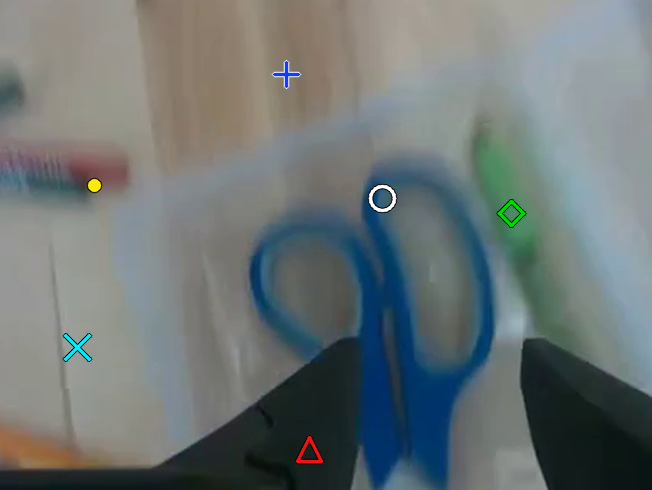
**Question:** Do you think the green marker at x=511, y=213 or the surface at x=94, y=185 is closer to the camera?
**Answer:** The green marker at x=511, y=213.

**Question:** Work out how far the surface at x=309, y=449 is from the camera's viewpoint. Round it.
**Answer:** 0.06 meters.

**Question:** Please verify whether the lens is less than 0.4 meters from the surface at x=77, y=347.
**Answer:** Yes.

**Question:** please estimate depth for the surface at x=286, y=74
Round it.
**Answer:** 0.20 meters.

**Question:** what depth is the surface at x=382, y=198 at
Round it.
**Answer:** 0.18 meters.

